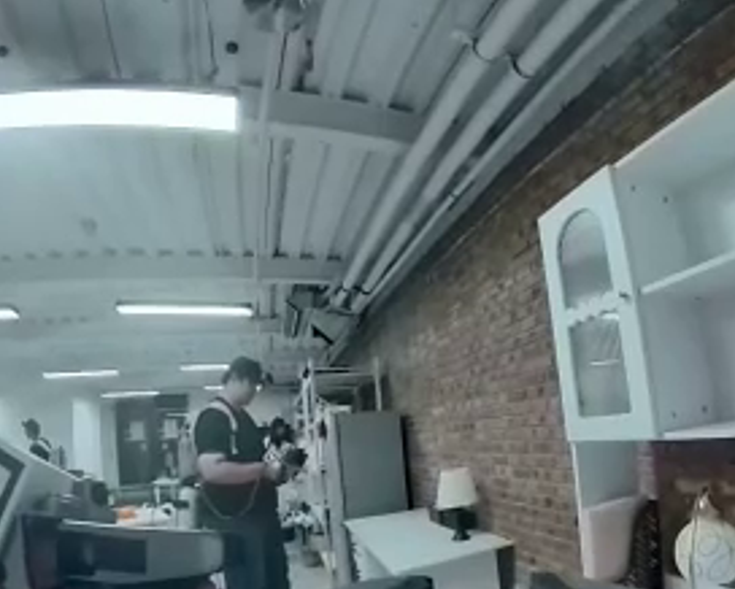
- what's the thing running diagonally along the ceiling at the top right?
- white pipes
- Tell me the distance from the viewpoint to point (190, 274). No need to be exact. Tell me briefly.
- 3.6 m.
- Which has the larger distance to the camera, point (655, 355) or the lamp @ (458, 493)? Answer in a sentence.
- That would be the lamp @ (458, 493).
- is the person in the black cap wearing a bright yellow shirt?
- No, the shirt is black.
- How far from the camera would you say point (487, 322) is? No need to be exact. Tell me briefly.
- Estimated at 2.0 m.
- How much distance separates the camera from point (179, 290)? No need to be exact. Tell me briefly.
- Close to 3.9 m.
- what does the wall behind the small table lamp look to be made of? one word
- brick
